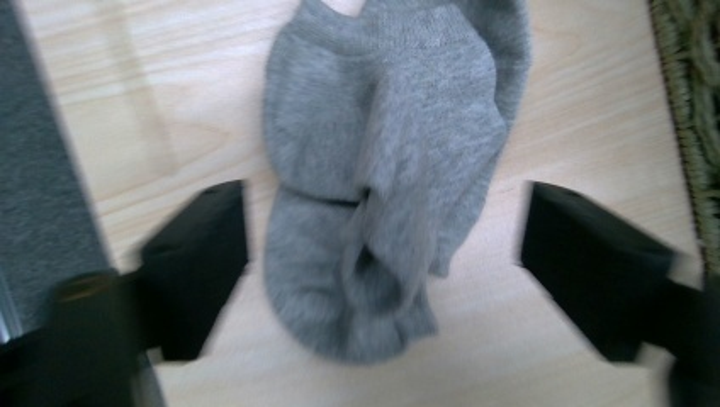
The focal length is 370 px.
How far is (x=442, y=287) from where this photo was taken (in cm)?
15.4

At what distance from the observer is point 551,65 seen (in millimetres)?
148

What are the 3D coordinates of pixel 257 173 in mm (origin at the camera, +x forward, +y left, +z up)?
(147, 41, 12)

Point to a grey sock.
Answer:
(386, 185)

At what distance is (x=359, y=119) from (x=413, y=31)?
3.9cm

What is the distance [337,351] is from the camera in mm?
151

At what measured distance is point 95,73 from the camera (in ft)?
0.46

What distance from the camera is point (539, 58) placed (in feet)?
0.48

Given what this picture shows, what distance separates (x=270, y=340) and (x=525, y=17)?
6.08 inches

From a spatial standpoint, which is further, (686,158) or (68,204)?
(68,204)

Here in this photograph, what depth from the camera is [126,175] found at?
0.14m

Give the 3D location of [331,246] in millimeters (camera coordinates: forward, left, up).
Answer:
(147, 11, -17)

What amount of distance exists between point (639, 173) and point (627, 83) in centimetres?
3.8

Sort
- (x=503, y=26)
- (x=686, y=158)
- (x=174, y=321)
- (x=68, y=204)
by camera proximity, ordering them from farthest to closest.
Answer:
(x=68, y=204) → (x=686, y=158) → (x=503, y=26) → (x=174, y=321)

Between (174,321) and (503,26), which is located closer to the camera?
(174,321)

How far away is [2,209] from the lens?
0.77 meters

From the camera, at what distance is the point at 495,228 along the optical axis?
15.3 centimetres

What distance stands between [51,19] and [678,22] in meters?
0.24
